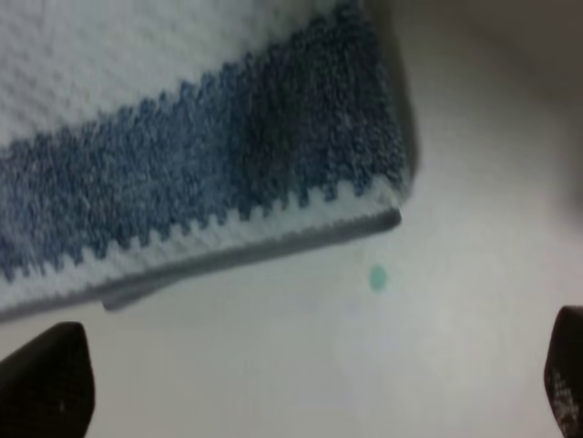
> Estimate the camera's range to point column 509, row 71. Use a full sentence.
The image puts point column 509, row 71 at a depth of 149 mm.
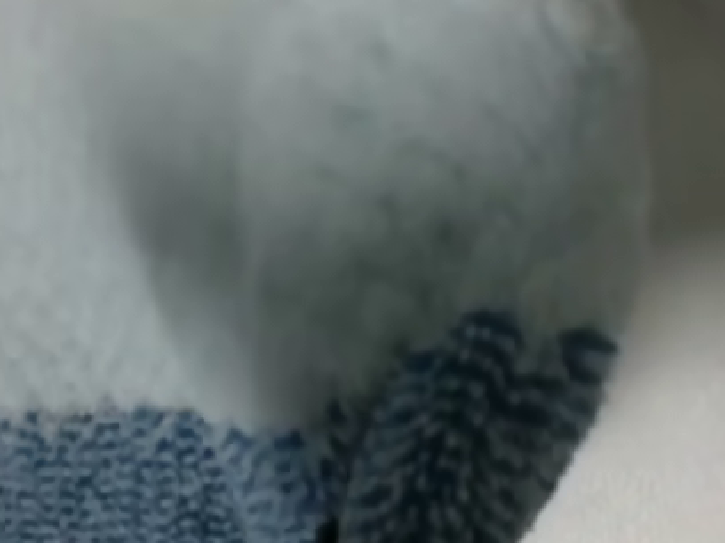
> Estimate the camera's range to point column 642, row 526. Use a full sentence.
The image puts point column 642, row 526 at a depth of 175 mm.
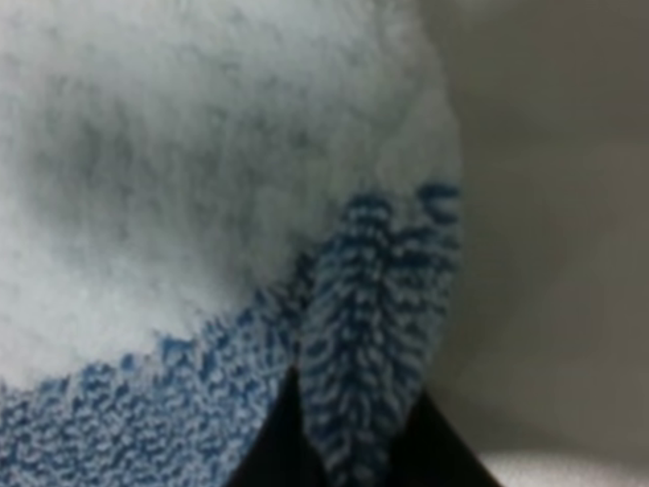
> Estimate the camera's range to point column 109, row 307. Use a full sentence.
The image puts point column 109, row 307 at a depth of 132 mm.
